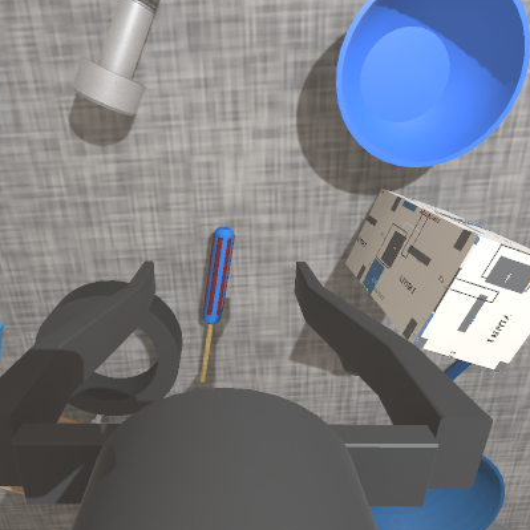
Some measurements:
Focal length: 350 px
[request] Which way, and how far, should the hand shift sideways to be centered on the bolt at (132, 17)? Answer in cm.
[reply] left: 5.0 centimetres
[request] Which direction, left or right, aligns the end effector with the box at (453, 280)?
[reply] right
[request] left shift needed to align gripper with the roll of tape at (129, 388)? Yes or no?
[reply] yes
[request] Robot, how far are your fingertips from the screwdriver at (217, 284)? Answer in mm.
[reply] about 76 millimetres
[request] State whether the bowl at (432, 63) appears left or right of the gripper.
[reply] right
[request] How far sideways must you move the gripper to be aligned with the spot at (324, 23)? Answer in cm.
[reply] right: 6.1 centimetres
